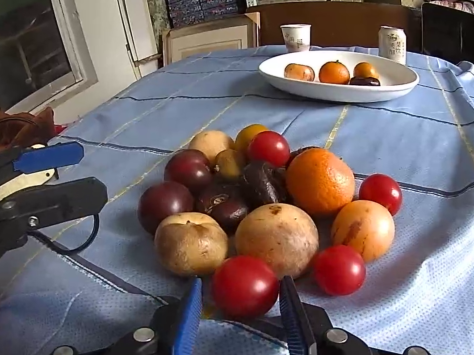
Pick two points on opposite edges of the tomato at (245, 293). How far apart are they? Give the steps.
Real span ≈ 2.8 cm
Edges: (245, 255), (245, 317)
Span in the image = 317 - 255 = 62 px
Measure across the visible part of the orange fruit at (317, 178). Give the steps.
Real span ≈ 4.3 cm
Edges: (299, 154), (340, 208)
Span in the image = sqrt((340 - 299)^2 + (208 - 154)^2) = 68 px
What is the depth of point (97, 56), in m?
1.20
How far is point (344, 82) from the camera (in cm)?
33.6
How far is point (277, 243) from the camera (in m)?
0.13
